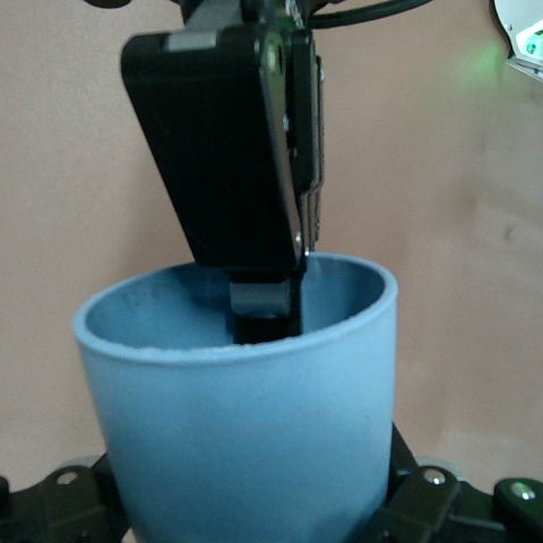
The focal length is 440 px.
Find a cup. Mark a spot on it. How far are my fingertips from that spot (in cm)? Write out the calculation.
Where the fingertips would meet: pixel (266, 442), depth ≈ 16.4 cm
Cup: pixel (249, 444), depth ≈ 8.6 cm
Ahead = object depth − fingertip depth = 8.6 − 16.4 = -7.8 cm
Right of the fingertips ≈ 0.1 cm
Down from the fingertips ≈ -2.9 cm
Distance = √(ahead² + right² + down²) = √((-7.8)² + 0.1² + (-2.9)²) = 8.3 cm
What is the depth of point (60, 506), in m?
0.098
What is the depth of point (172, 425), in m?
0.086
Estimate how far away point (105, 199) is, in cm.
47.3
